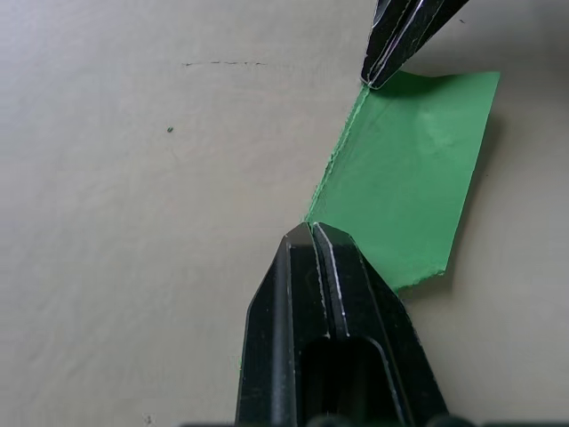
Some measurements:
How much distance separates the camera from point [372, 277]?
about 7.3 cm

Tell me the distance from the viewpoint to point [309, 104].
about 13.0 cm

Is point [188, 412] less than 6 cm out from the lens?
no

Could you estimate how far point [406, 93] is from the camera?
about 13.0 cm

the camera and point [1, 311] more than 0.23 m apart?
no

